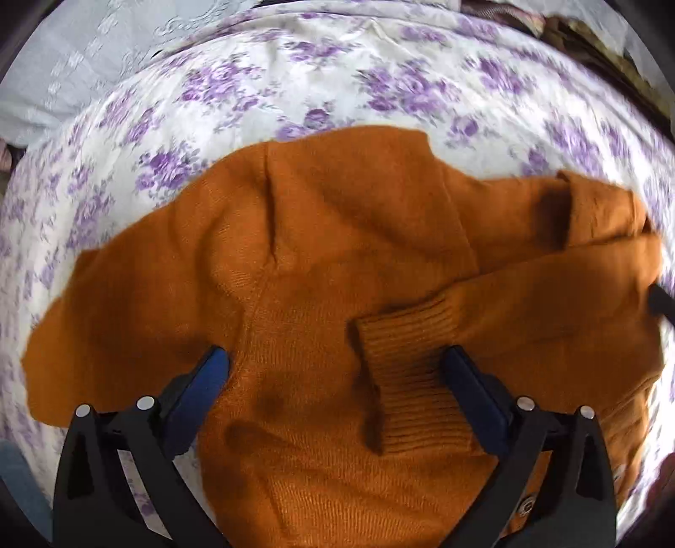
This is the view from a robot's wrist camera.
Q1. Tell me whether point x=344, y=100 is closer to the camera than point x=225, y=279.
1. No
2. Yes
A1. 1

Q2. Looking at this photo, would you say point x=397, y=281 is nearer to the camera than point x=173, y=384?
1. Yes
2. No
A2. 2

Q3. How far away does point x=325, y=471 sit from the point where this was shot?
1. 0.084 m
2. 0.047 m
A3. 1

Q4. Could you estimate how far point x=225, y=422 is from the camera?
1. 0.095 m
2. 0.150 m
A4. 1

